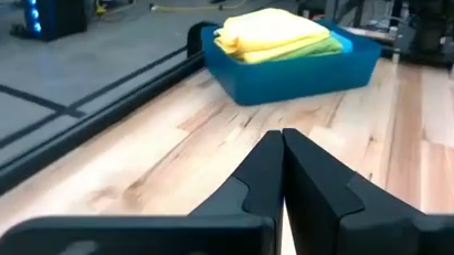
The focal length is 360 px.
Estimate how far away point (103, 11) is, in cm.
382.7
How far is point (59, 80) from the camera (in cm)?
239.3
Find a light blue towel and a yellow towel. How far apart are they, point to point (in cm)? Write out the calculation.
Light blue towel: at (347, 45), depth ≈ 54.2 cm
Yellow towel: at (266, 30), depth ≈ 52.0 cm
Gap across the image ≈ 12.5 cm
Depth gap = 54.2 − 52.0 = 2.2 cm
Distance = √(gap across the image² + depth gap²) = √(12.5² + 2.2²) = 12.7 cm
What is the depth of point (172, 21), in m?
3.80
